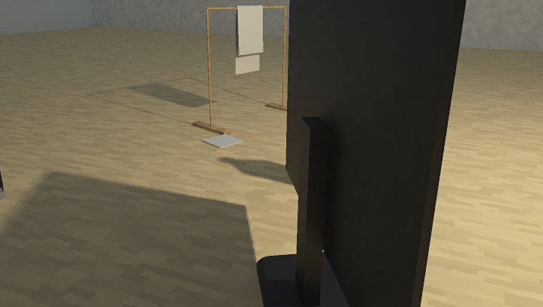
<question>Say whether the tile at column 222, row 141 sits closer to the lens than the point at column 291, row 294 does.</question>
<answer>No.</answer>
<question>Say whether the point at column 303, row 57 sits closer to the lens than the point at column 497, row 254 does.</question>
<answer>Yes.</answer>
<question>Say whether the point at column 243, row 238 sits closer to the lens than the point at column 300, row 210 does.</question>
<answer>No.</answer>
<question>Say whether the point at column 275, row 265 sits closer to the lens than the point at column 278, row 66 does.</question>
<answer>Yes.</answer>
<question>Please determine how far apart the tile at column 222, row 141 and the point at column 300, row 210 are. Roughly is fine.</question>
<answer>75 centimetres.</answer>
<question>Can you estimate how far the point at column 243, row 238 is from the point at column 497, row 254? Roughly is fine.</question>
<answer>46 centimetres.</answer>
